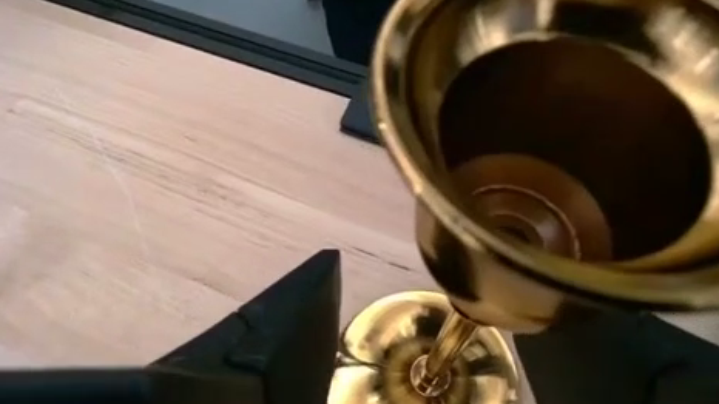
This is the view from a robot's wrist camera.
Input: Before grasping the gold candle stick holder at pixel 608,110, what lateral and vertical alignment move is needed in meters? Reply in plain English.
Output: 0.025 m to the right and 0.041 m up in the gripper's frame.
